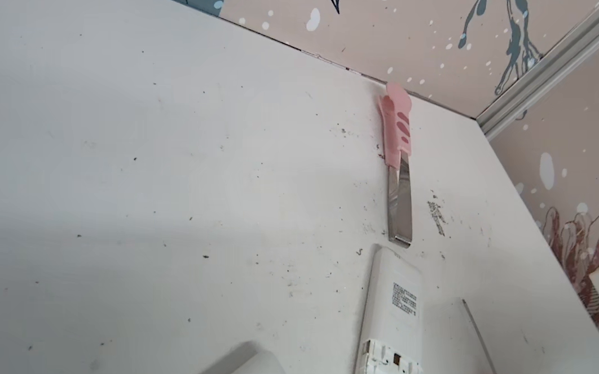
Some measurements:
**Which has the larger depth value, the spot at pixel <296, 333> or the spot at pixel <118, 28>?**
The spot at pixel <118, 28> is the farther one.

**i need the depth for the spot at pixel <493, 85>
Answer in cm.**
About 69.0 centimetres.

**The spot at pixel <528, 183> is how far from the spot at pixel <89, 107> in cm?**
roughly 71.3 centimetres

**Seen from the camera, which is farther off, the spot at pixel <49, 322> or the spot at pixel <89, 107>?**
The spot at pixel <89, 107> is the more distant one.

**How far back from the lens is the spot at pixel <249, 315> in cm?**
About 25.1 centimetres from the camera.

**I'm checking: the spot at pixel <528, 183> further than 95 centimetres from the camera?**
No.

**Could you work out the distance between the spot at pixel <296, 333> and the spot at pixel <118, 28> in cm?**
~27.1 centimetres

